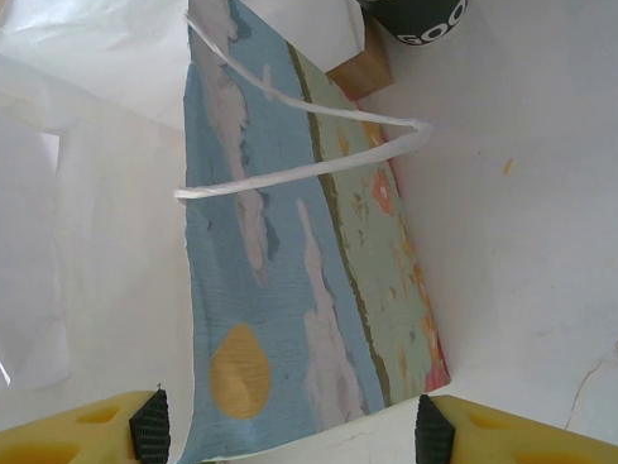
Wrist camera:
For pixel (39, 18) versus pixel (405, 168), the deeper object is pixel (405, 168).
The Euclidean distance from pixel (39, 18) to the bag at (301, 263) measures 171mm.
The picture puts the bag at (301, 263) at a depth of 215mm.
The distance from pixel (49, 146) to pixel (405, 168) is 254mm.
